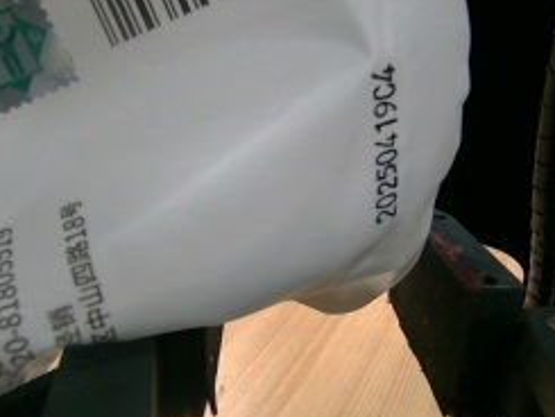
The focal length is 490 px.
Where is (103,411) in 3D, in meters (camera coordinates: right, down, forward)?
(-0.019, 0.022, 0.052)

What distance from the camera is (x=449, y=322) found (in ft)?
0.253

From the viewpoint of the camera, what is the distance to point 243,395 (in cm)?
23.7

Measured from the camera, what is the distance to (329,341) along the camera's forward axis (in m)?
0.275

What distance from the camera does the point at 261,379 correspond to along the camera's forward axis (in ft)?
0.812

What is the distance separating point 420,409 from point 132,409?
22.1cm

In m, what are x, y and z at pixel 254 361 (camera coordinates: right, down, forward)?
(-0.012, 0.080, 0.257)

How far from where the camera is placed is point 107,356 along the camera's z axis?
0.060 m

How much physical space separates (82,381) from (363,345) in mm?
237

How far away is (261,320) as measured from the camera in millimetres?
285

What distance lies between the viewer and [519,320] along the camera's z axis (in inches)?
2.83

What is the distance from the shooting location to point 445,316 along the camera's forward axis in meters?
0.079
